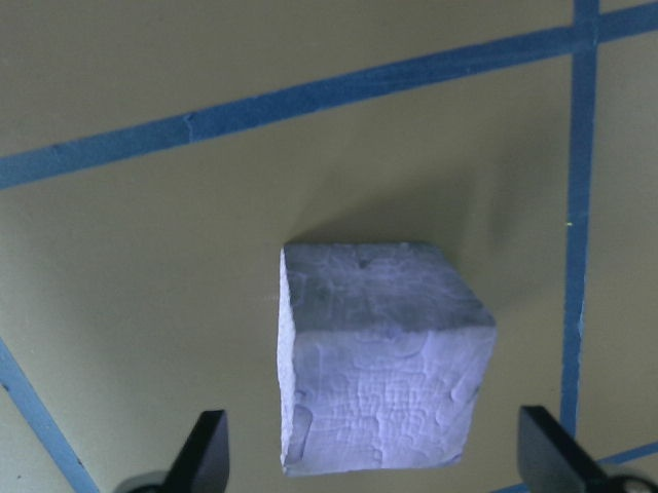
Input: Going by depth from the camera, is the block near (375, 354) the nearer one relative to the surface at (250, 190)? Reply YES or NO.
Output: YES.
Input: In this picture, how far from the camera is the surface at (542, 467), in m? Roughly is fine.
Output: About 0.13 meters.
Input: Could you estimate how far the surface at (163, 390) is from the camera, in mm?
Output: About 205 millimeters.
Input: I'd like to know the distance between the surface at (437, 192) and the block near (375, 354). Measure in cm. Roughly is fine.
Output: About 8 centimeters.
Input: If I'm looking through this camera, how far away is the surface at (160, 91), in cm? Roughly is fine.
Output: About 16 centimeters.
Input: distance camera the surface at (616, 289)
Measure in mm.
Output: About 224 millimeters.
